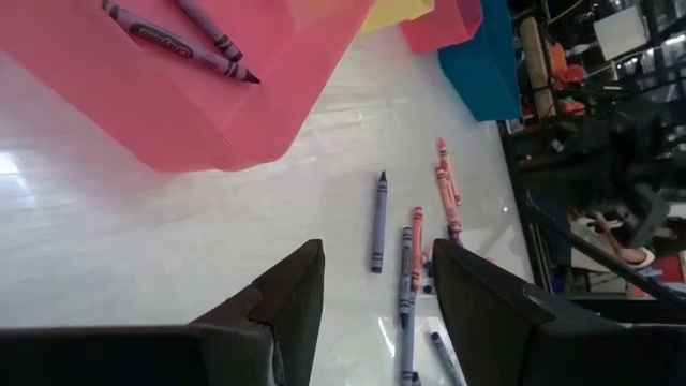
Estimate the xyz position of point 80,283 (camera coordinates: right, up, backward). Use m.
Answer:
(-0.101, -0.033, -0.131)

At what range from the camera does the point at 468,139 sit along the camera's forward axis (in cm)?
59.1

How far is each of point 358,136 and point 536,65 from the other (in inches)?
98.58

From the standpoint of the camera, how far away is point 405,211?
1.181 ft

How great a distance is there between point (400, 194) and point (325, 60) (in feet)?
0.646

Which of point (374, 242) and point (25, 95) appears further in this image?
point (374, 242)

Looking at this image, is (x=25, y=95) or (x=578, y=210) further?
(x=578, y=210)

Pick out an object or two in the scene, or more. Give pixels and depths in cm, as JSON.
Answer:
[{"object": "pink tray", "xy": [161, 97], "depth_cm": 10.9}]

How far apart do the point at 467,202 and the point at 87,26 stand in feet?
1.658

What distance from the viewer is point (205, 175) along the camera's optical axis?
182mm

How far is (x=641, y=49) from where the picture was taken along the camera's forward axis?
3.060 metres

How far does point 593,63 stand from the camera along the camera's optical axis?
3.197 meters

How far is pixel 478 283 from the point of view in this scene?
75 millimetres

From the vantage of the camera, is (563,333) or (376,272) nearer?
(563,333)

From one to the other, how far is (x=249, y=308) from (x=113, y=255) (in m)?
0.110

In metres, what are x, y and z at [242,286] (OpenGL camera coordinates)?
(-0.056, -0.049, -0.189)

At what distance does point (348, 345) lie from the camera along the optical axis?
0.826ft

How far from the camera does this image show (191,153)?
0.132 m
